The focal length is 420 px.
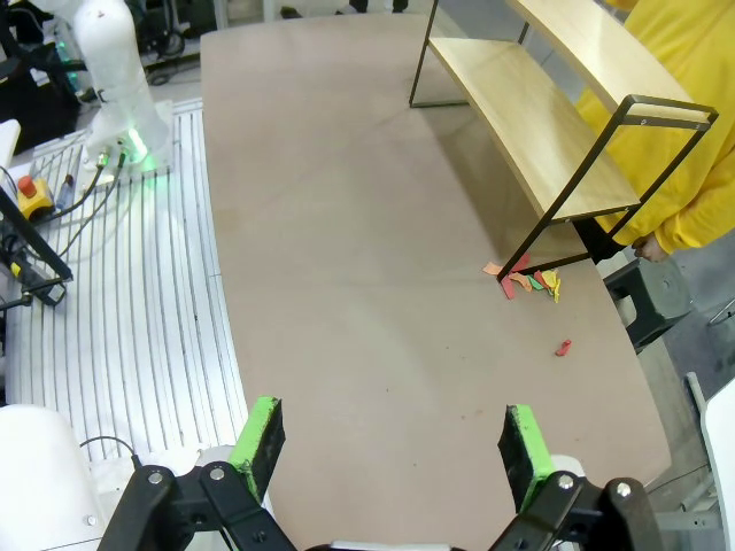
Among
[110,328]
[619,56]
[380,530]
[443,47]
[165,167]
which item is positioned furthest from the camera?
[165,167]

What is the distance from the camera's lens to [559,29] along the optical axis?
33.1cm

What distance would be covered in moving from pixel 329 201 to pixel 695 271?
1.42m

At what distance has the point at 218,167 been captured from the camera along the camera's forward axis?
69.2 centimetres

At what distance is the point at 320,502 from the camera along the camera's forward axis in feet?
1.48

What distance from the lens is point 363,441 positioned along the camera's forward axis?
1.587 feet

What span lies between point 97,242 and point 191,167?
0.915 ft

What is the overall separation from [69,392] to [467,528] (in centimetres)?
72.3

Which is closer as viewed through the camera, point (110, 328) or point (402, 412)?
point (402, 412)

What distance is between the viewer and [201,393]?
0.65m

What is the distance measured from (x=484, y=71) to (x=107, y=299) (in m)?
0.79

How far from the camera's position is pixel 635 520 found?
6.9 centimetres

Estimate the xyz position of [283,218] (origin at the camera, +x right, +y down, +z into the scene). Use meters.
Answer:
(-0.116, -0.106, 0.636)

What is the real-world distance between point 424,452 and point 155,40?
230.3 centimetres

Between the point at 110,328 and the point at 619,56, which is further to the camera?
the point at 110,328

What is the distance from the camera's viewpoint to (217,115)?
2.491 feet

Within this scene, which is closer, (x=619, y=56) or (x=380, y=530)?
(x=619, y=56)

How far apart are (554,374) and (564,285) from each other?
0.14 metres

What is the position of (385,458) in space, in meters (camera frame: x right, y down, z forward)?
(0.032, 0.205, 0.473)

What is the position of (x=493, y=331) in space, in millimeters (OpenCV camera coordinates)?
(179, 58, 537)

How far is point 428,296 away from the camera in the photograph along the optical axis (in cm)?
56.4

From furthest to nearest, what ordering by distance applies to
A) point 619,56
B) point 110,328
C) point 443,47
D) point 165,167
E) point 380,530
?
point 165,167 → point 110,328 → point 443,47 → point 380,530 → point 619,56

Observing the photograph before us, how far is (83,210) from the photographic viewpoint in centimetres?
87.9
